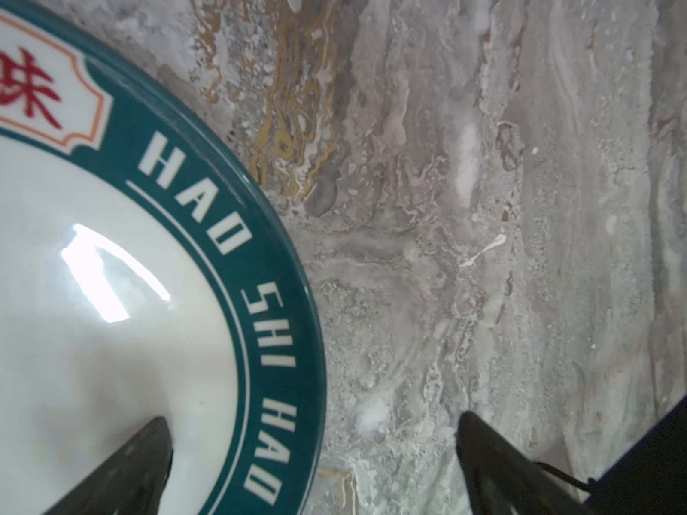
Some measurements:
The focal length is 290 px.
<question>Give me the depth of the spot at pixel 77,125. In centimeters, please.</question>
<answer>7.0 centimeters</answer>
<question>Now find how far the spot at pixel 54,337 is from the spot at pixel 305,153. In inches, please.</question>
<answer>3.8 inches</answer>
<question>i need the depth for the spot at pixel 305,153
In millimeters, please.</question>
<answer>105 millimeters</answer>
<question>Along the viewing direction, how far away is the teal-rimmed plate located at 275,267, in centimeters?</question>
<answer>9.3 centimeters</answer>
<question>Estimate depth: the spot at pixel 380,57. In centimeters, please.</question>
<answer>11.3 centimeters</answer>
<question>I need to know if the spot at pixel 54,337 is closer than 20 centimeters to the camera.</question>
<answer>Yes</answer>
